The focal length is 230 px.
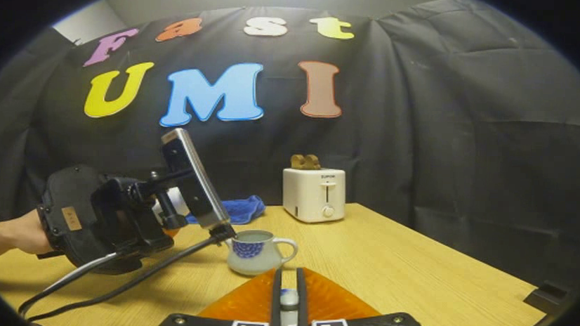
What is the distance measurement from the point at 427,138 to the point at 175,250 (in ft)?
2.530

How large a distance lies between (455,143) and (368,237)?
0.469m

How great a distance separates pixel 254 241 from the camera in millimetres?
294

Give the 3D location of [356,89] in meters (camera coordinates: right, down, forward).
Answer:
(0.249, -0.320, 0.806)

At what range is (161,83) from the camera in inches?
27.19

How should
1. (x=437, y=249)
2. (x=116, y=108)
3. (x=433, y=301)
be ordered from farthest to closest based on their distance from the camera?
(x=116, y=108), (x=437, y=249), (x=433, y=301)

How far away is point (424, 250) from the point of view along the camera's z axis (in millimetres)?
315

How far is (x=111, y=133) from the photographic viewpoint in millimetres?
645

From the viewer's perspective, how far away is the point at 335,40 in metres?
0.822

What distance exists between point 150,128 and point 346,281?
753mm

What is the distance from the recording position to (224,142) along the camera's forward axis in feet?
2.329

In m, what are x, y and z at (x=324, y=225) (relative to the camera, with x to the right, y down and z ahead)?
(0.082, 0.160, 0.515)

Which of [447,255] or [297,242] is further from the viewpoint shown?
[297,242]

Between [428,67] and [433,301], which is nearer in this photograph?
[433,301]

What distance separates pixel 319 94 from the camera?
0.778 meters

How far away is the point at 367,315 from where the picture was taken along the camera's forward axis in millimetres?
73

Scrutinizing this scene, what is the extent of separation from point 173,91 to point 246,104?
264 mm
